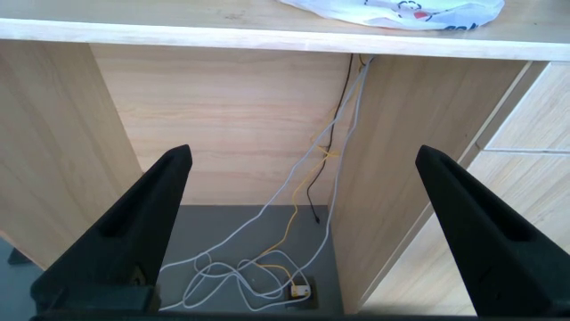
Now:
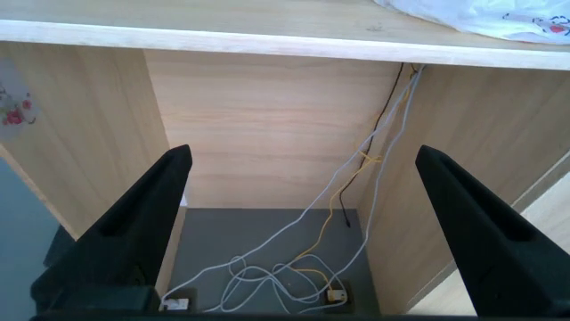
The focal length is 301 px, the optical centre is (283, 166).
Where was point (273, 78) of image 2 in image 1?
[226, 73]
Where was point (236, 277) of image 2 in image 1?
[200, 273]
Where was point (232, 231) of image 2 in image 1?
[199, 228]
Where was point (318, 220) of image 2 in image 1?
[284, 216]
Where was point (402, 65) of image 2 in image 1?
[351, 58]
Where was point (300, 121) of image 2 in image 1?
[258, 116]
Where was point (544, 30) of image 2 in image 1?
[400, 14]
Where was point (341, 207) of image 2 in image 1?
[309, 203]
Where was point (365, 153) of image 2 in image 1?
[325, 148]
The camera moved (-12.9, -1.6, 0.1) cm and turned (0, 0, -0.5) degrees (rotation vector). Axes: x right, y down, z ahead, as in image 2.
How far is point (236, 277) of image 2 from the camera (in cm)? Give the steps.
Match in image 1: (200, 273)
Lens distortion: small
Without the rotation = (200, 273) rotated by (0, 0, 0.5) degrees = (199, 272)
Shift in x = 199 - 236 = -37 px
Pixels from centre = 199 - 283 = -84 px
Depth = (focal length * move right - pixels from centre * move ahead) / shift = (301 * (-12.9) - (-84) * 0.1) / (-37) = (-3882.9 - (-8.4)) / (-37) = -3874.5 / (-37) = 104.7 cm
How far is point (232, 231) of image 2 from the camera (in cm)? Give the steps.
Match in image 1: (199, 228)
Lens distortion: small
Without the rotation = (199, 228) rotated by (0, 0, 0.5) degrees = (198, 227)
Shift in x = 198 - 232 = -34 px
Pixels from centre = 198 - 283 = -85 px
Depth = (focal length * move right - pixels from centre * move ahead) / shift = (301 * (-12.9) - (-85) * 0.1) / (-34) = (-3882.9 - (-8.5)) / (-34) = -3874.4 / (-34) = 114.0 cm
